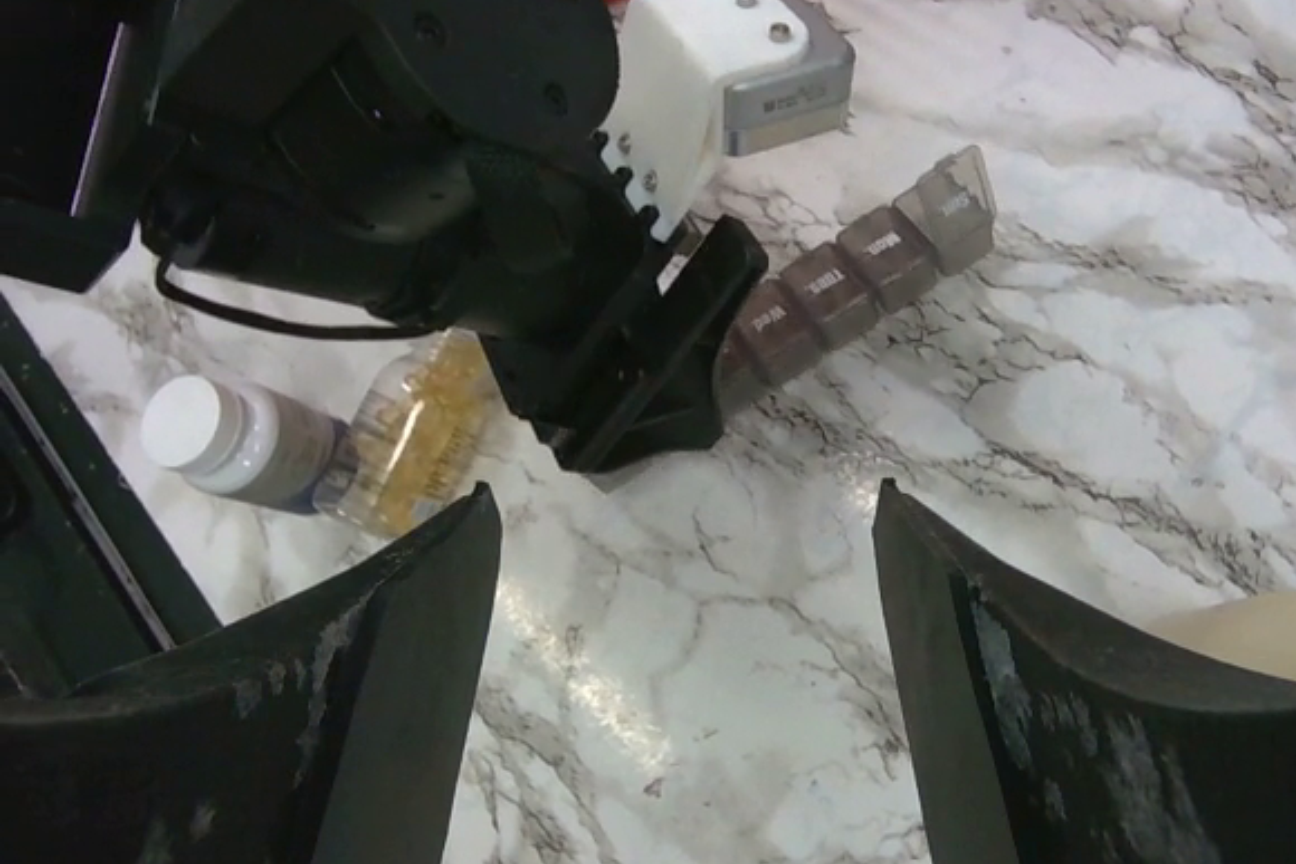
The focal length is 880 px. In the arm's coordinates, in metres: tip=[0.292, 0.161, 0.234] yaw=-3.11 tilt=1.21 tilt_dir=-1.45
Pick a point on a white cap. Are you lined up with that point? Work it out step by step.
White cap: pixel (195, 418)
Spot straight below the gripper: (835, 622)
Offset right in the picture ~ -0.241 m
Offset up in the picture ~ 0.079 m
Picture right, in the arm's axes = (cos(yaw), sin(yaw)) = (cos(-3.11), sin(-3.11)) = (-1.000, -0.032)
Picture up, in the arm's axes = (-sin(yaw), cos(yaw)) = (0.032, -1.000)
Move = offset right * picture right + offset up * picture up = -0.241 * (-1.000, -0.032) + 0.079 * (0.032, -1.000) = (0.244, -0.071) m
New position = tip + move = (0.292, 0.161) + (0.244, -0.071) = (0.536, 0.090) m
Length of the move = sqrt(0.244**2 + (-0.071)**2) = 0.254 m
Lined up (within 0.02 m)? 0.254 >= 0.02, so no
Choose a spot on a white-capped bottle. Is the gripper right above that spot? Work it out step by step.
White-capped bottle: pixel (240, 440)
Spot straight below the gripper: (835, 622)
Offset right in the picture ~ -0.230 m
Offset up in the picture ~ 0.072 m
Picture right, in the arm's axes = (cos(yaw), sin(yaw)) = (cos(-3.11), sin(-3.11)) = (-1.000, -0.032)
Picture up, in the arm's axes = (-sin(yaw), cos(yaw)) = (0.032, -1.000)
Move = offset right * picture right + offset up * picture up = -0.230 * (-1.000, -0.032) + 0.072 * (0.032, -1.000) = (0.232, -0.065) m
New position = tip + move = (0.292, 0.161) + (0.232, -0.065) = (0.524, 0.096) m
Length of the move = sqrt(0.232**2 + (-0.065)**2) = 0.241 m
Lined up (within 0.02 m)? 0.241 >= 0.02, so no
